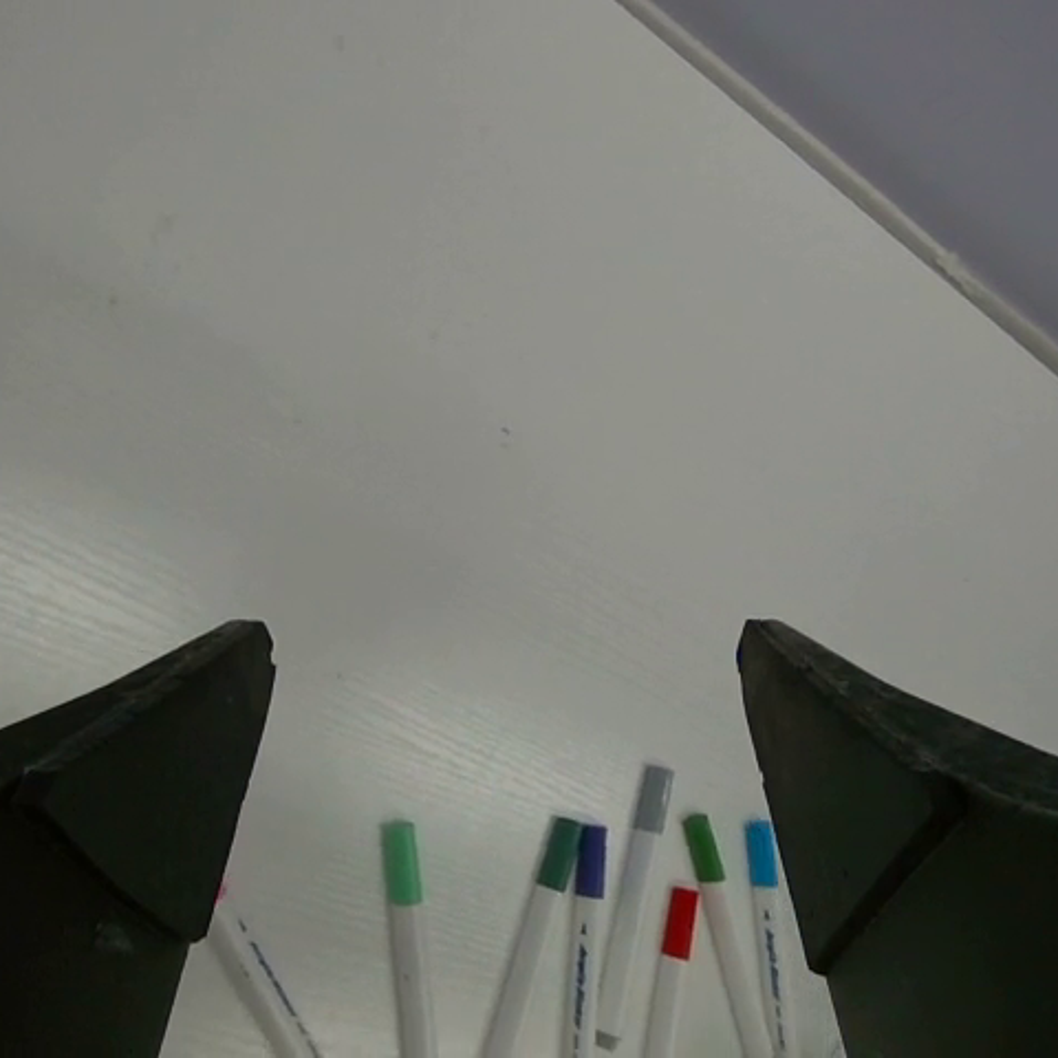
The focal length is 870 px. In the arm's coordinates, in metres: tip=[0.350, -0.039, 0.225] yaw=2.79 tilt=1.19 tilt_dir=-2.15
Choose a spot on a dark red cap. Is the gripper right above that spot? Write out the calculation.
Dark red cap: pixel (686, 898)
Where the gripper would land: (261, 701)
Error right in the picture ≈ 0.197 m
Error up in the picture ≈ -0.087 m
Picture right, in the arm's axes = (cos(yaw), sin(yaw)) = (cos(2.79), sin(2.79)) = (-0.939, 0.344)
Picture up, in the arm's axes = (-sin(yaw), cos(yaw)) = (-0.344, -0.939)
Move = error right × picture right + error up × picture up = 0.197 × (-0.939, 0.344) + (-0.087) × (-0.344, -0.939) = (-0.155, 0.149) m
Goal = tip + move = (0.350, -0.039) + (-0.155, 0.149) = (0.195, 0.110) m
Length of the move = √((-0.155)² + 0.149²) = 0.215 m
Lined up (within 0.02 m)? 0.215 ≥ 0.02, so no
